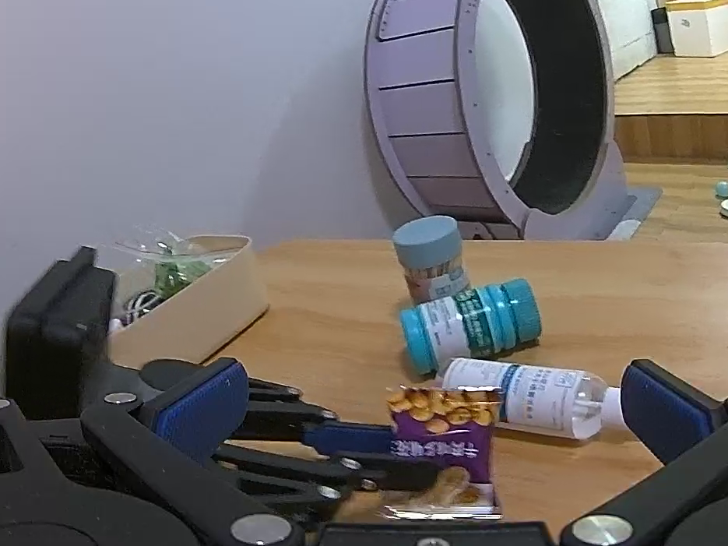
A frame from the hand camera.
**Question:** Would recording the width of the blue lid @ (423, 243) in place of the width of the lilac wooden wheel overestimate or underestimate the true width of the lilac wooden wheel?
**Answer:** underestimate

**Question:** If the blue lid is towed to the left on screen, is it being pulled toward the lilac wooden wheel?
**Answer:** no

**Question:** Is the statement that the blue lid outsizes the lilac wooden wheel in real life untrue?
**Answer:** yes

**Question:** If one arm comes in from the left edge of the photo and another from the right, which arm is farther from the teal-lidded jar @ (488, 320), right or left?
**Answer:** left

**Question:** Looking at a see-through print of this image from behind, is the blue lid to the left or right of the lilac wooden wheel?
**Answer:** right

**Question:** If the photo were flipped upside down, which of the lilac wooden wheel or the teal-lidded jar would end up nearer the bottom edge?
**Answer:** the lilac wooden wheel

